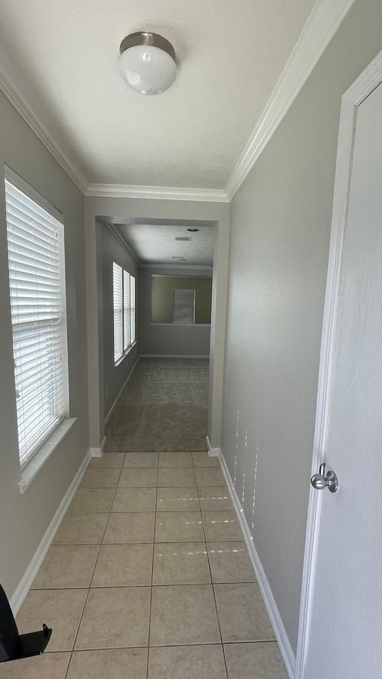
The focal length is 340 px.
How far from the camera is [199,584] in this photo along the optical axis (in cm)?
174

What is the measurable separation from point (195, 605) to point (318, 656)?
721mm

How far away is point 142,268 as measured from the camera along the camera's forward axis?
337 inches

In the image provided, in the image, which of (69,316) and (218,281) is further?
(218,281)

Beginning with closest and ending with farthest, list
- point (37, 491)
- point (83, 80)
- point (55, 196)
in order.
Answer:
point (83, 80) → point (37, 491) → point (55, 196)

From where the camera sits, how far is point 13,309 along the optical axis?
1671 mm

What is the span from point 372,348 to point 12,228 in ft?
5.33

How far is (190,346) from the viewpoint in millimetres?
9009

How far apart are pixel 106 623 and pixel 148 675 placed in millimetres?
315

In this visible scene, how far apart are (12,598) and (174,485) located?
54.2 inches

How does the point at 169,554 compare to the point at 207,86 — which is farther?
the point at 169,554

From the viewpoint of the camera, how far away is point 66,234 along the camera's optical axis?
243 cm

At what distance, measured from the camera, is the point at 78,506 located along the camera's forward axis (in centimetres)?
241

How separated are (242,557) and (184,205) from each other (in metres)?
2.68

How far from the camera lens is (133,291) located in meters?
7.23

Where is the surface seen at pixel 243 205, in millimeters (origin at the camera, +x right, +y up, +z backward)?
(373, 942, -2468)

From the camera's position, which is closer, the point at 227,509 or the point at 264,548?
the point at 264,548

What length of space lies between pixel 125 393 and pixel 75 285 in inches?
122

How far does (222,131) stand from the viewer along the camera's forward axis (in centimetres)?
195

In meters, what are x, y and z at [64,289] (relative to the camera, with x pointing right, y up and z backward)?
(-0.89, 0.35, -2.43)

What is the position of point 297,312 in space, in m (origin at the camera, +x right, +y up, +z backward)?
(0.42, 0.10, -1.36)

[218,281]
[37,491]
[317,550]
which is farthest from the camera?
[218,281]

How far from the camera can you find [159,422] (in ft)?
13.8
